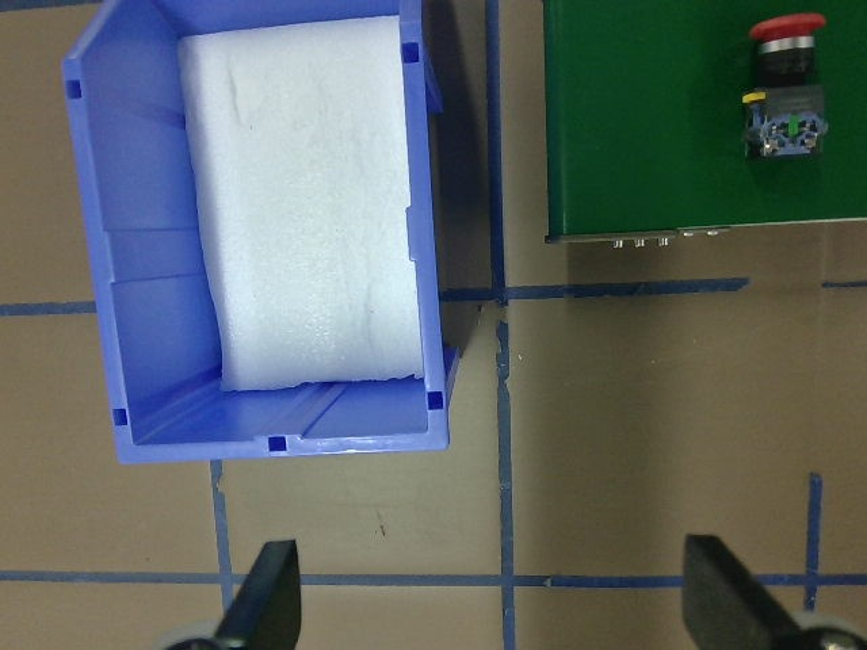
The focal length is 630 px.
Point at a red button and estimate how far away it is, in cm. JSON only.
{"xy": [790, 26], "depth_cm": 36.0}
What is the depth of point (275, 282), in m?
0.464
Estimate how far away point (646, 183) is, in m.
0.395
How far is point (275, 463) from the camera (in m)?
0.530
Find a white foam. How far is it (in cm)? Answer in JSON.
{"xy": [295, 121], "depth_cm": 44.5}
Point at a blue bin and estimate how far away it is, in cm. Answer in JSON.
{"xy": [172, 413], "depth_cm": 42.2}
